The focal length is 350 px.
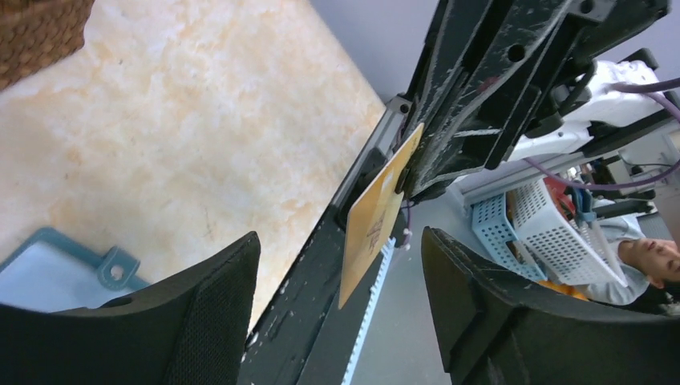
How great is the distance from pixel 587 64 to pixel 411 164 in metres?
0.229

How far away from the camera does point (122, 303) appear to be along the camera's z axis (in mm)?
74

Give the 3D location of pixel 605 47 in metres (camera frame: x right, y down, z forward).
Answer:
(0.170, -0.095, 0.223)

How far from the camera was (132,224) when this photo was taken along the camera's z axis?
28.1cm

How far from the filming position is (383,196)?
0.135 meters

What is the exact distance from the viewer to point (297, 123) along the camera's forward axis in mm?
487

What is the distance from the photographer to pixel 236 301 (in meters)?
0.114

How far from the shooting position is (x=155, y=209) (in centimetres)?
30.0

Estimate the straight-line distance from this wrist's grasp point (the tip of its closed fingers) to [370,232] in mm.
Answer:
14

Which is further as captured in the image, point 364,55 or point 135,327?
point 364,55

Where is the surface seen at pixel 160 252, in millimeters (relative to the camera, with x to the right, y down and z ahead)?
(-156, 50, 290)

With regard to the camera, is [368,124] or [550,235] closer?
[368,124]

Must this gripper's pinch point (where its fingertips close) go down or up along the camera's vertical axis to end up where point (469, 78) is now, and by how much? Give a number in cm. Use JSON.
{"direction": "up", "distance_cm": 7.2}

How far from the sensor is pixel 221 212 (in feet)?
1.140

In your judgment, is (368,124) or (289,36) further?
(368,124)

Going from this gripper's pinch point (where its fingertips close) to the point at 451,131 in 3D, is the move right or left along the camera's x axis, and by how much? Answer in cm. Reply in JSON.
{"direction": "right", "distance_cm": 4.6}

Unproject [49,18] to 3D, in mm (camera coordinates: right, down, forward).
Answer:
(-197, -116, 228)

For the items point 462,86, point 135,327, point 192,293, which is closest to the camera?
point 135,327

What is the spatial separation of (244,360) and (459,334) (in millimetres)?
258

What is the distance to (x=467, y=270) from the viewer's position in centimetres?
10.3

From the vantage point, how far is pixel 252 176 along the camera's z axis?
0.393 meters

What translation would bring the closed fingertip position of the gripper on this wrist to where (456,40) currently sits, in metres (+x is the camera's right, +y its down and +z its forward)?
(0.052, -0.090, 0.012)

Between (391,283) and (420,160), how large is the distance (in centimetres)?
38.7

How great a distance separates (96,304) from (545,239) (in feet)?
2.487

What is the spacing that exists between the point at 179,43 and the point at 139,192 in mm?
189

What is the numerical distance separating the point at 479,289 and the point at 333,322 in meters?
0.327

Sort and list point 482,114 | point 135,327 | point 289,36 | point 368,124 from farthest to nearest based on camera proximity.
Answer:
point 368,124
point 289,36
point 482,114
point 135,327
